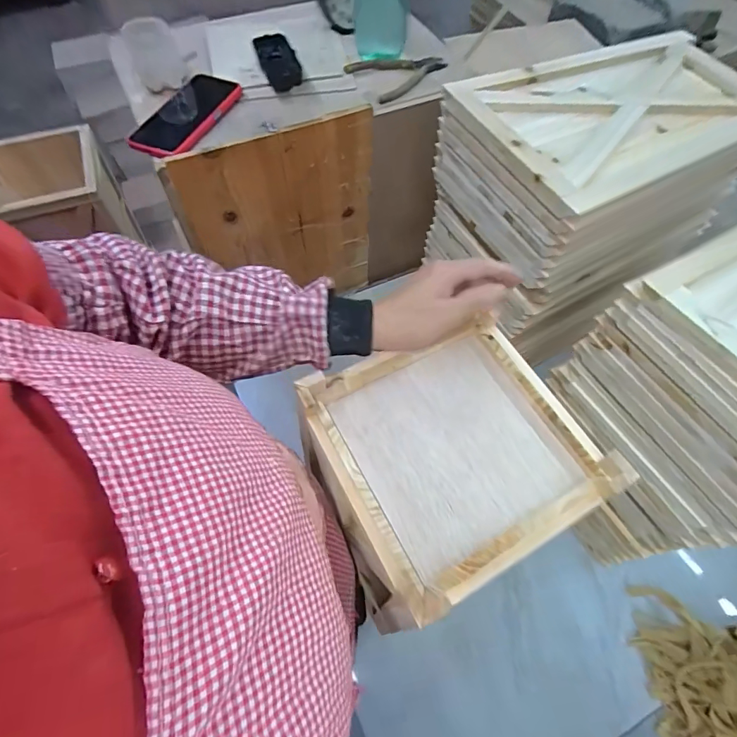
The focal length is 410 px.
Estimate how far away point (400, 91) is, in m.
0.606
